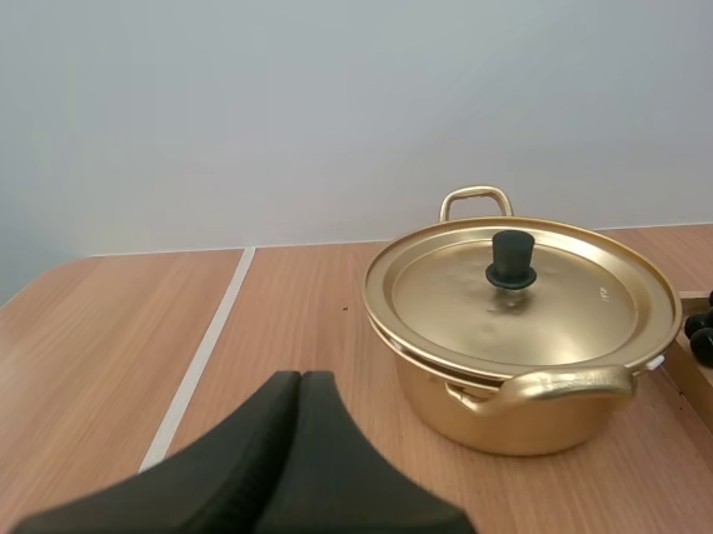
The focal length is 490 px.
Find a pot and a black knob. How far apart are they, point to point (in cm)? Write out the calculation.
Pot: pixel (523, 324), depth ≈ 24.5 cm
Black knob: pixel (512, 272), depth ≈ 26.6 cm
Difference in the image plane ≈ 2.6 cm
Depth difference = 26.6 − 24.5 = 2.1 cm
Straight-line distance = √(difference in the image plane² + depth difference²) = √(2.6² + 2.1²) = 3.3 cm
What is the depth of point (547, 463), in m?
0.257
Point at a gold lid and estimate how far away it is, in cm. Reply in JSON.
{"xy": [598, 305], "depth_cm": 25.6}
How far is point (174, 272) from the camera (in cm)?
47.5
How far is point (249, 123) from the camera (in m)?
0.443
